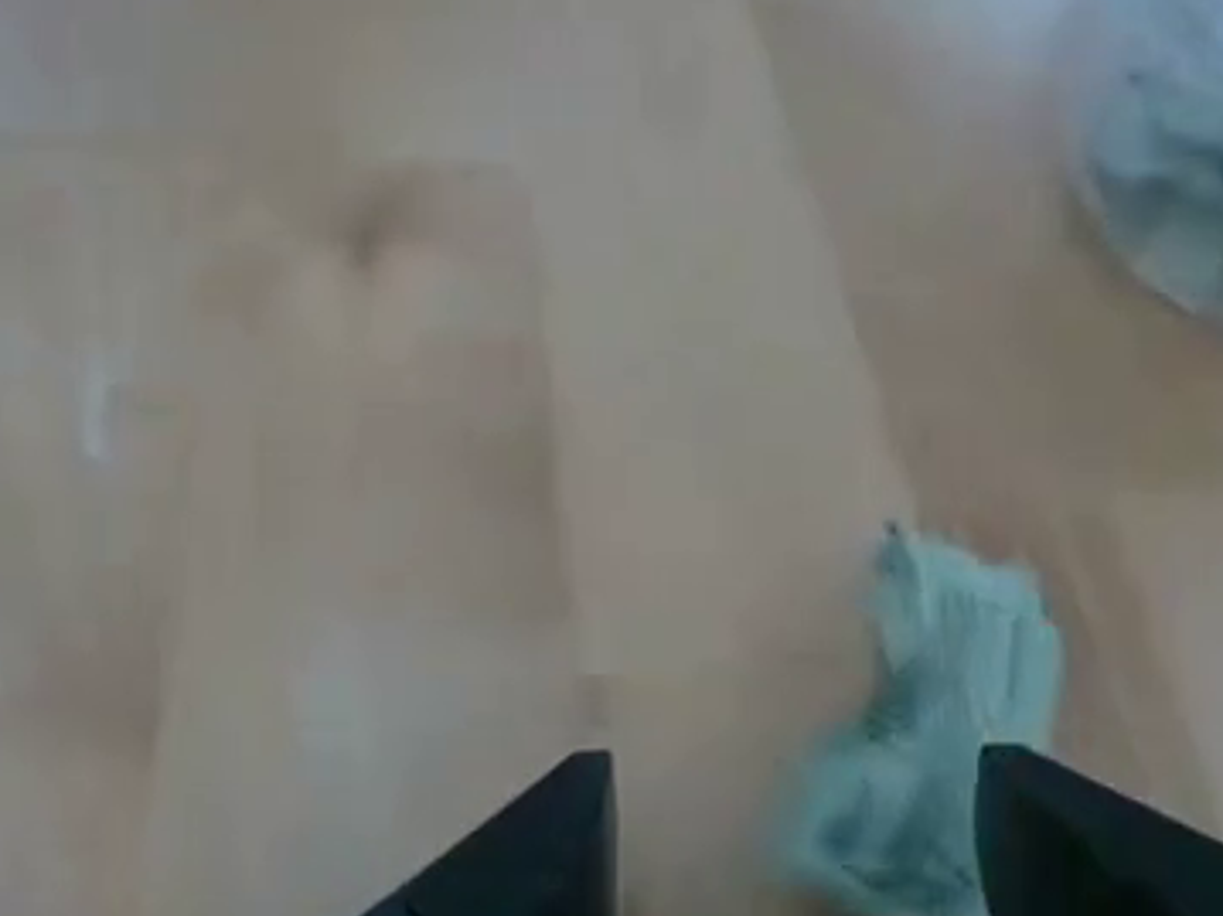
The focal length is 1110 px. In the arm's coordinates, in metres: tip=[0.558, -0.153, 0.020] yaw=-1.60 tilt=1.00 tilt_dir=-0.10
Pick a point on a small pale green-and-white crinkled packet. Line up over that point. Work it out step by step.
Small pale green-and-white crinkled packet: pixel (928, 750)
Spot straight below the gripper: (769, 832)
Offset right in the image ≈ 0.016 m
Offset up in the image ≈ 0.006 m
Image right, in the arm's axes = (cos(yaw), sin(yaw)) = (cos(-1.60), sin(-1.60)) = (-0.029, -1.000)
Image up, in the arm's axes = (-sin(yaw), cos(yaw)) = (1.000, -0.029)
Move = offset right × image right + offset up × image up = 0.016 × (-0.029, -1.000) + 0.006 × (1.000, -0.029) = (0.006, -0.016) m
Goal = tip + move = (0.558, -0.153) + (0.006, -0.016) = (0.564, -0.169) m
Length of the move = √(0.006² + (-0.016)²) = 0.017 m
Lined up already (within 0.02 m)? 0.017 < 0.02, so yes
